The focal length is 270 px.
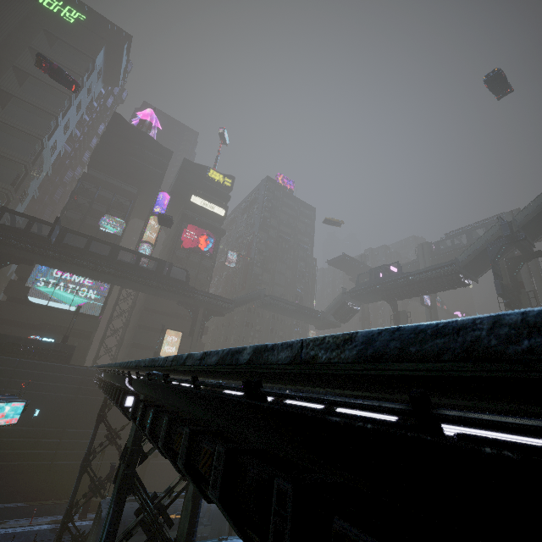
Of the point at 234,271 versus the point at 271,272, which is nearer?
the point at 271,272

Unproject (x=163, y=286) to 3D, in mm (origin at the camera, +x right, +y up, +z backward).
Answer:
(-15166, -2200, -38062)

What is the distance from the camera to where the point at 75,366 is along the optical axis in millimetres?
30078

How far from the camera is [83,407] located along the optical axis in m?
29.3

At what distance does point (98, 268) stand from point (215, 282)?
4243 cm

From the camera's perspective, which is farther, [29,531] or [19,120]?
[19,120]

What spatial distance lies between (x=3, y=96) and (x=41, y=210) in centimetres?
2582

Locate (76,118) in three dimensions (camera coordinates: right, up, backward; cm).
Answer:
(-4294, 3377, -5988)

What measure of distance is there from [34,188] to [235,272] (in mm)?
42520

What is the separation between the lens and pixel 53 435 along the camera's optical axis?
89.5 ft

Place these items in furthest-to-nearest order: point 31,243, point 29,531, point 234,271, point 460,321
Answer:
point 234,271 > point 31,243 > point 29,531 > point 460,321

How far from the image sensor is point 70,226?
4347 centimetres

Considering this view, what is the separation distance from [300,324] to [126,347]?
34.9 meters

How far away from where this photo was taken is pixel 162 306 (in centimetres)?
4678

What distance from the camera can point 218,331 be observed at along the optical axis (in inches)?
2275

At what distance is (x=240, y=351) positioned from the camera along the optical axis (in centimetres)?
177

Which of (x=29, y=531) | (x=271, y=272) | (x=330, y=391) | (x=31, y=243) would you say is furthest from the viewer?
(x=271, y=272)

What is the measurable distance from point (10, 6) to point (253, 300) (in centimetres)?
7173

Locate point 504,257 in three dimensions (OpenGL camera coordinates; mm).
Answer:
(30106, 1803, -34969)

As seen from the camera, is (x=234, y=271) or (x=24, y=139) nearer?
(x=24, y=139)

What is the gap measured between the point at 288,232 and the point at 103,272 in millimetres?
46029

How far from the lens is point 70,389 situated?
29.0 m

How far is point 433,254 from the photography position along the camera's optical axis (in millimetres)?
57312
